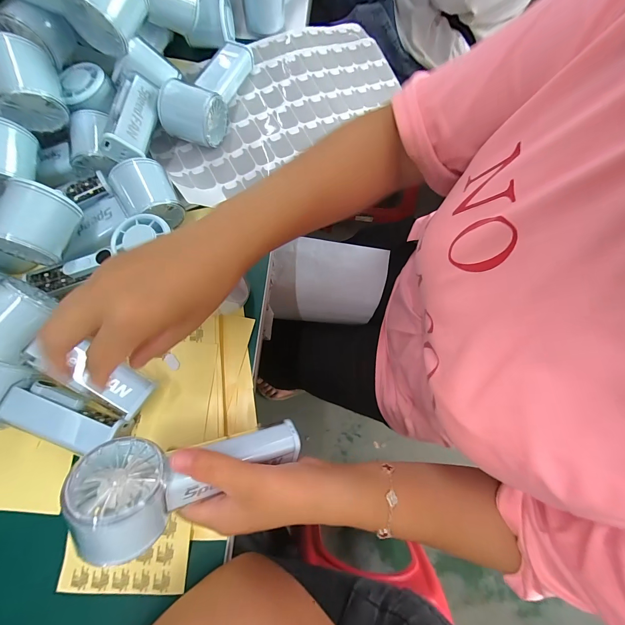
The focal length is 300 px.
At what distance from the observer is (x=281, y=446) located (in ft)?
0.80

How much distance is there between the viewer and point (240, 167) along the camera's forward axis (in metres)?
0.37

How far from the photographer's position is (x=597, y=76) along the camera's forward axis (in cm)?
16.2

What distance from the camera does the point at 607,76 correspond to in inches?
6.24

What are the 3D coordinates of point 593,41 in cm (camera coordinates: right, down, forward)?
(14.8, -14.3, 16.0)

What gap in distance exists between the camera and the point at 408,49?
2.038 feet

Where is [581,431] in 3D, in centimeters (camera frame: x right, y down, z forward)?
(15.3, 6.7, 17.3)

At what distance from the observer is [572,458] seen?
0.576ft

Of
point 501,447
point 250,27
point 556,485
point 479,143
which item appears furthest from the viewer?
point 250,27

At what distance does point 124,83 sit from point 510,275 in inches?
16.61

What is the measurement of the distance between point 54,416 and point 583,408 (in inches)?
15.40

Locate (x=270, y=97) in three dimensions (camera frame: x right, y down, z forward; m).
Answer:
(-0.055, -0.285, 0.403)

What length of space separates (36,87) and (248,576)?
0.47 meters

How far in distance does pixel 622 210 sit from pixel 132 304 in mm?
264

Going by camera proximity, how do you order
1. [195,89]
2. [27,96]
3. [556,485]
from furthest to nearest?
[195,89] → [27,96] → [556,485]

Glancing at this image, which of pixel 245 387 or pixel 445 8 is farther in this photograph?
pixel 445 8

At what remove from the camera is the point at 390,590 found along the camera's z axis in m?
0.45

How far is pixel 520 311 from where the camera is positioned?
0.647 feet

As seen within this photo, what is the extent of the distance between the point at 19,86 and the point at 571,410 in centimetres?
49.9

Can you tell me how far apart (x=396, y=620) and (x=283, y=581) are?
0.952 feet

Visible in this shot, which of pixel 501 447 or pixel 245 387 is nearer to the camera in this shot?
pixel 501 447

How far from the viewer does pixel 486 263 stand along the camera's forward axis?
0.21m

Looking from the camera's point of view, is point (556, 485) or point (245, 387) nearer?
point (556, 485)
